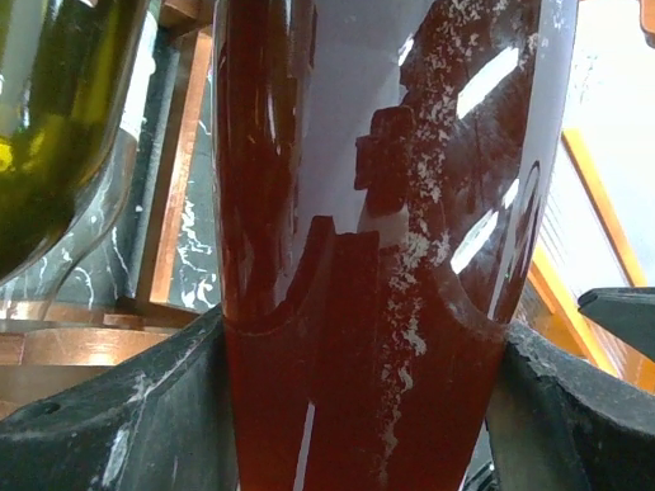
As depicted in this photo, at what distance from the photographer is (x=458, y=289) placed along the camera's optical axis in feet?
0.30

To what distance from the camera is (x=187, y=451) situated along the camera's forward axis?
88mm

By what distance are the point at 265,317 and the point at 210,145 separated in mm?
335

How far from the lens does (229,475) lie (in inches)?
4.39

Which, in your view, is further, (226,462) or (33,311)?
(33,311)

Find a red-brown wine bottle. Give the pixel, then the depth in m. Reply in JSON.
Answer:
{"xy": [391, 176], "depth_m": 0.086}

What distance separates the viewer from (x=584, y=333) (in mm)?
500

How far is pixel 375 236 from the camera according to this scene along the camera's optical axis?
8.9 centimetres

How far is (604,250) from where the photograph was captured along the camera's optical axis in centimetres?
55.9

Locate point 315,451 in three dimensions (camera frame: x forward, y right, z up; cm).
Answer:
(10.2, -0.2, -3.8)

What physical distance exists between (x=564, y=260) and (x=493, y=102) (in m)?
0.46

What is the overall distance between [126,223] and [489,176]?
1.063ft

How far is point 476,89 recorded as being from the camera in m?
0.08

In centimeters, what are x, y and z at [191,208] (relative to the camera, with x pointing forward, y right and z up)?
(40.6, -9.7, 2.7)

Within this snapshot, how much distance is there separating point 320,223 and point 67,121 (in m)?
0.04

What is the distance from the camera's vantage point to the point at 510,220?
0.302ft

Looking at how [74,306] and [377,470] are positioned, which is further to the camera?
[74,306]

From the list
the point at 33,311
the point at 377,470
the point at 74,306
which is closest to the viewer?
the point at 377,470
